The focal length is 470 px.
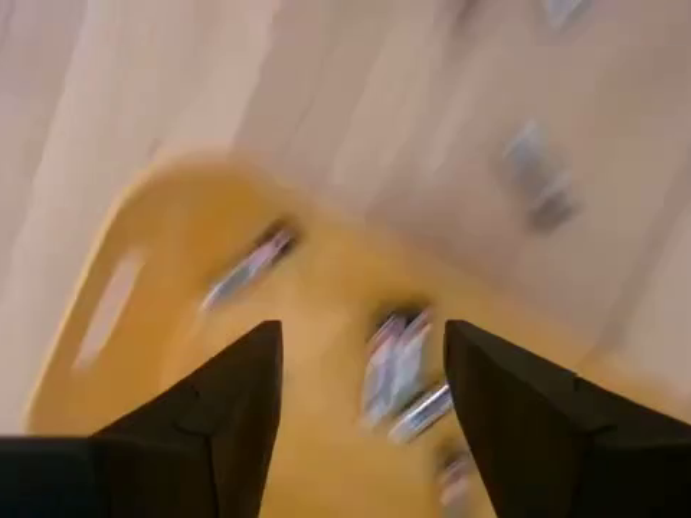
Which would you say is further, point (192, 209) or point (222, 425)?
point (192, 209)

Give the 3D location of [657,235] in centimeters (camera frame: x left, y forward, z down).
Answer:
(-13.6, 21.0, -1.0)

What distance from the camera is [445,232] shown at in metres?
0.217

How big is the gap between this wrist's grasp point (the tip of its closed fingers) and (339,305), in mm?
115

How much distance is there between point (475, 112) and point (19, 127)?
0.741ft

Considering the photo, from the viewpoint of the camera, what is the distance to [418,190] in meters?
0.217

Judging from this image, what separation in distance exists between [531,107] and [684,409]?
0.153m

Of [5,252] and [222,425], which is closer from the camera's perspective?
[222,425]

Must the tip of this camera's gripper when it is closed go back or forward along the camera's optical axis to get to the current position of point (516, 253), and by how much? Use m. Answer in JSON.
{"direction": "forward", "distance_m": 0.106}

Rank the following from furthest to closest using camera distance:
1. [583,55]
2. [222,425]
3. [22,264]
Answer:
1. [22,264]
2. [583,55]
3. [222,425]

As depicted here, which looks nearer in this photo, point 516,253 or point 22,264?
point 516,253

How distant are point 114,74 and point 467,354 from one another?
21.9 cm

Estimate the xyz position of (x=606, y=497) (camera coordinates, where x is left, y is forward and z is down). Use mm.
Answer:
(-30, 54, 27)

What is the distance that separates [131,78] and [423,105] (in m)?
0.141

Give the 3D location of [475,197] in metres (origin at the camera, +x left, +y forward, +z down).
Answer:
(-0.059, 0.215, -0.028)

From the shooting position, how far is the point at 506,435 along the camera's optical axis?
7.6 centimetres

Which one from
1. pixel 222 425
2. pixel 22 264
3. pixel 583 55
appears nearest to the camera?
pixel 222 425

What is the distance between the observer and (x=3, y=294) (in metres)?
0.238

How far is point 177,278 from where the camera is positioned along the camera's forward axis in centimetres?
22.9

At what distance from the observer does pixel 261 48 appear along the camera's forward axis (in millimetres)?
217

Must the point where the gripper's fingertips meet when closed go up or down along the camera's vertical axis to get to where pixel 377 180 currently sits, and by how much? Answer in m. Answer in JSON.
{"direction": "up", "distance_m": 0.056}

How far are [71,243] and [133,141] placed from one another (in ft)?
0.205

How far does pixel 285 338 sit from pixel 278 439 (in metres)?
0.052

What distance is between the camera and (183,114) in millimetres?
222

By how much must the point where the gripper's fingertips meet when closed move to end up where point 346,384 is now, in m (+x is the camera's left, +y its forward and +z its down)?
(0.004, 0.116, 0.041)

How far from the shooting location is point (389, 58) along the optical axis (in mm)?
213

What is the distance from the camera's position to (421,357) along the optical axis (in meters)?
0.223
